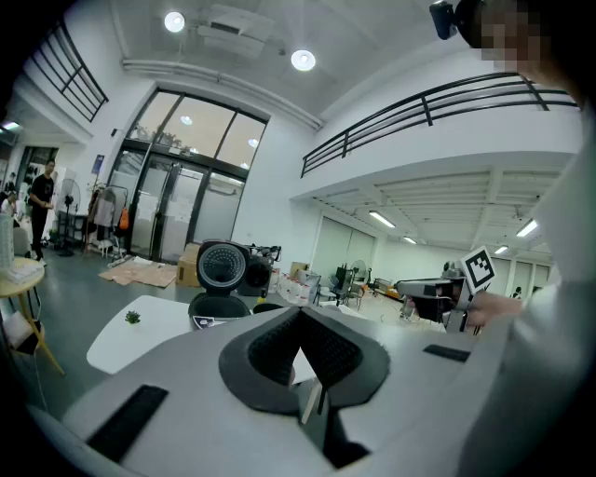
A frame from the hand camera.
* **est. distance the cooker at (219, 277) to the spot at pixel (206, 213):** 3.00 m
* **depth of the spot at pixel (220, 194):** 3.06 m
* **the spot at pixel (227, 166) distance from lens:** 3.02 m
* **depth reading for the cooker at (219, 277):** 0.65 m
